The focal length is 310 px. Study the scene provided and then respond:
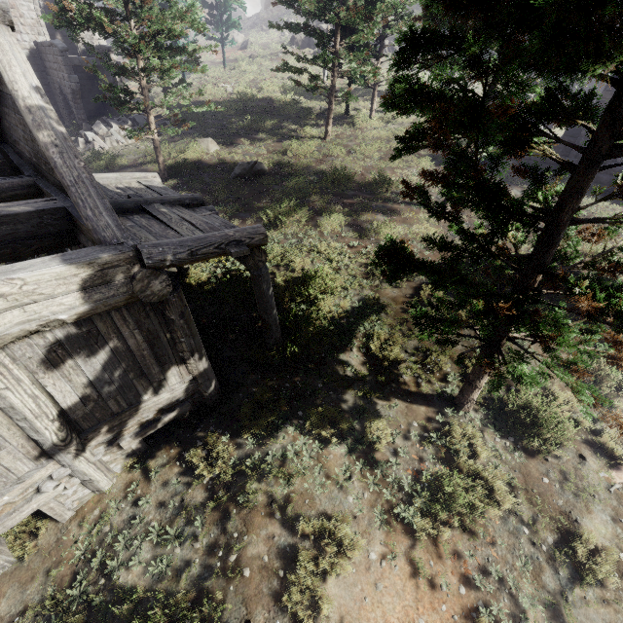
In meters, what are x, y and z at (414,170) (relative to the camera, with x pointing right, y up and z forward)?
(5.74, 7.87, 17.42)

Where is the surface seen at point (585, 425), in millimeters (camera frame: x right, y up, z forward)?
(6347, -2649, 7215)

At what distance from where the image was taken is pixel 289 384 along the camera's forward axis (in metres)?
7.53

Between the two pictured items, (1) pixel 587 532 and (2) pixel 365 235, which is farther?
(2) pixel 365 235

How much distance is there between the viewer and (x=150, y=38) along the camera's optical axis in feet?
38.3

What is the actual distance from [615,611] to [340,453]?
4811mm

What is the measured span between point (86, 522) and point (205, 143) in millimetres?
18217

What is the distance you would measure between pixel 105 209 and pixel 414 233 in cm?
1111

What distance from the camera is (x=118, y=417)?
18.2ft

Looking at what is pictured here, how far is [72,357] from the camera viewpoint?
461 cm

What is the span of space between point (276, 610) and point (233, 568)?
2.99 ft

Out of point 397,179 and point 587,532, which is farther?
point 397,179

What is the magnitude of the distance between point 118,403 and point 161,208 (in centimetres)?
384

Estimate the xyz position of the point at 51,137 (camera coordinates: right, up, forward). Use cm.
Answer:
(-414, 276, 495)

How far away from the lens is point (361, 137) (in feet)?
67.7

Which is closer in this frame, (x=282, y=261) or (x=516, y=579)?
(x=516, y=579)

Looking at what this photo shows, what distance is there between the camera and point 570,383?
4852 mm

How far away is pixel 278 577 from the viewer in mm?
4859

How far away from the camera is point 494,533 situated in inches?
223

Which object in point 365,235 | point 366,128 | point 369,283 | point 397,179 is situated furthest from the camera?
point 366,128

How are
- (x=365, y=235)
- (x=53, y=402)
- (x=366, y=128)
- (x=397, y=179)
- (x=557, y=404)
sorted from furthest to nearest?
1. (x=366, y=128)
2. (x=397, y=179)
3. (x=365, y=235)
4. (x=557, y=404)
5. (x=53, y=402)

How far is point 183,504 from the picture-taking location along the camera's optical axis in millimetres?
5801

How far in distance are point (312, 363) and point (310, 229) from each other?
21.9 ft
